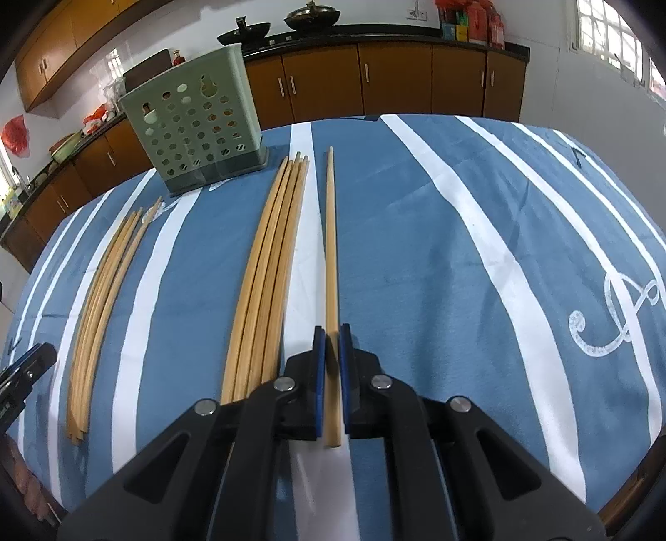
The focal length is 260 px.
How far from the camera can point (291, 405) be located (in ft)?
0.233

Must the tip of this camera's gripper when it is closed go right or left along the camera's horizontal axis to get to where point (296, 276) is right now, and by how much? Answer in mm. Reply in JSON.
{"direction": "left", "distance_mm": 23}

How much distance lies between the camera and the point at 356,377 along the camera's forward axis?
78 millimetres

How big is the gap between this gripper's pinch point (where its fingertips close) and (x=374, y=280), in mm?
45

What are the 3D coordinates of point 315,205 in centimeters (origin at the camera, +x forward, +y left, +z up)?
(20.2, 1.3, 5.3)

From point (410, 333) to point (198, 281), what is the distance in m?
0.145

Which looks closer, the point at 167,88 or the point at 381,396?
the point at 381,396

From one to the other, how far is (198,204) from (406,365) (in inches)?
9.50

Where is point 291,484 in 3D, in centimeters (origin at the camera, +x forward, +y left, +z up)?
(8.7, 1.8, -9.8)

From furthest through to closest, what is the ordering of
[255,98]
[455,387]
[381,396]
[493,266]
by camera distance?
[255,98], [493,266], [455,387], [381,396]

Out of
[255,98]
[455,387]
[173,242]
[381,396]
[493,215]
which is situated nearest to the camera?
[381,396]

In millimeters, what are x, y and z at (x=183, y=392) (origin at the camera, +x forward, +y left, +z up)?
(118, 86, -70)

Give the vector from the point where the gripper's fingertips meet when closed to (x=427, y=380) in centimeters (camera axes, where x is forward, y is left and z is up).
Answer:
(-1.9, -4.5, -1.7)

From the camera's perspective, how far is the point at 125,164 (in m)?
1.100

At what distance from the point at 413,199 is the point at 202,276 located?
0.174 m

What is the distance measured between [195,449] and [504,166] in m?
0.332

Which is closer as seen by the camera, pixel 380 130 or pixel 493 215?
pixel 493 215

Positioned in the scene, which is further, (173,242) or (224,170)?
(224,170)

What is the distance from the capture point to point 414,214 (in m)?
0.183

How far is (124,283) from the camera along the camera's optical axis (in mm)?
179

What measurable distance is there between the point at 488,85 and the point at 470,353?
1.752 m

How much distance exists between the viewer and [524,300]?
126 millimetres

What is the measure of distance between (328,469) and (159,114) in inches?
12.33

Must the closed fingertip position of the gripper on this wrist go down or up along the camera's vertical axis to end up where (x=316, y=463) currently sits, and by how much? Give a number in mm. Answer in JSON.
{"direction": "down", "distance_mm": 52}

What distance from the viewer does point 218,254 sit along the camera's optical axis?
182mm

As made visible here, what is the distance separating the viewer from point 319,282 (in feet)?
0.510

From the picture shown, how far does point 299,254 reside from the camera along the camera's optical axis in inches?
6.75
